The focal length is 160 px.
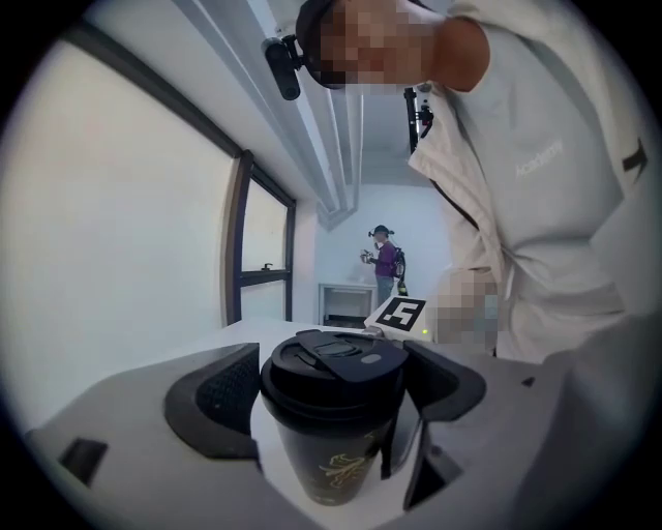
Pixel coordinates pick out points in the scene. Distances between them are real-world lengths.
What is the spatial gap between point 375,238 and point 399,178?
1.27m

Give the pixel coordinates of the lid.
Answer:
[334, 374]

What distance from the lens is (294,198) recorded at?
6.255 feet

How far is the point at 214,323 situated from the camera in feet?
2.72

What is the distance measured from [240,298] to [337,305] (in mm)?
1883

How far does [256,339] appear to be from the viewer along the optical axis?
481mm

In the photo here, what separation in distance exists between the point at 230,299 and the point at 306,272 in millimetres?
1178

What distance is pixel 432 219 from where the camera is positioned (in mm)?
2477

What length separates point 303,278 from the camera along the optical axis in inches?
80.34

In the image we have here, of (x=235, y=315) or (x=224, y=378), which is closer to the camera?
(x=224, y=378)

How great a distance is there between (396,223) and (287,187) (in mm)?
1837

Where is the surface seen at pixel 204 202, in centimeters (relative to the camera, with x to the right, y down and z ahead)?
(-78.3, -39.3, 73.2)

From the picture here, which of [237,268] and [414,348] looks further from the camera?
[237,268]

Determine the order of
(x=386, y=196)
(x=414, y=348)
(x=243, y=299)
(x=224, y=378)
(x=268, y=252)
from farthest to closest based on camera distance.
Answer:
(x=386, y=196) → (x=268, y=252) → (x=243, y=299) → (x=414, y=348) → (x=224, y=378)

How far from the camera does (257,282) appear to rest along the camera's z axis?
1274 millimetres

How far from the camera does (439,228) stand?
246.5cm

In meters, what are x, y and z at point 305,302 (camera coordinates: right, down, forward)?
(-0.400, 0.464, 2.043)

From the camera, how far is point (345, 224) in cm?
259.7
